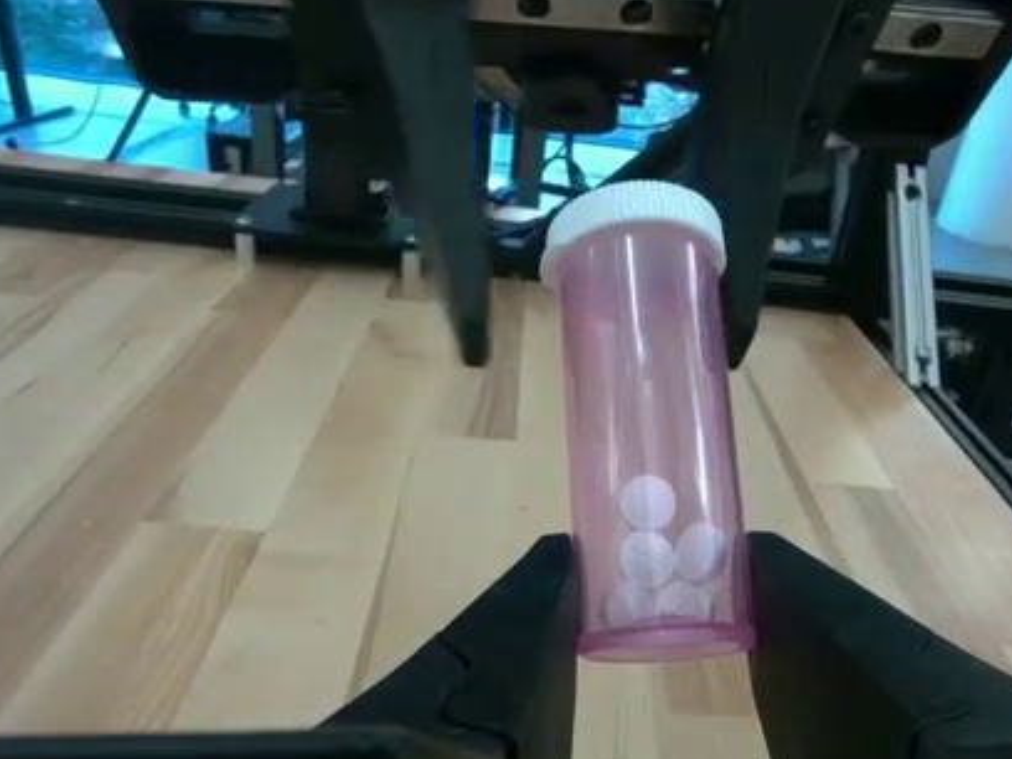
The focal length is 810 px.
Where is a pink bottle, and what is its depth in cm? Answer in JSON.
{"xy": [636, 256], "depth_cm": 10.7}
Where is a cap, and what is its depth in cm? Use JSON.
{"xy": [626, 202], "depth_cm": 10.8}
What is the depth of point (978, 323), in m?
0.575
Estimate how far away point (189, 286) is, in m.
0.471
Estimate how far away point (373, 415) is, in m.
0.370
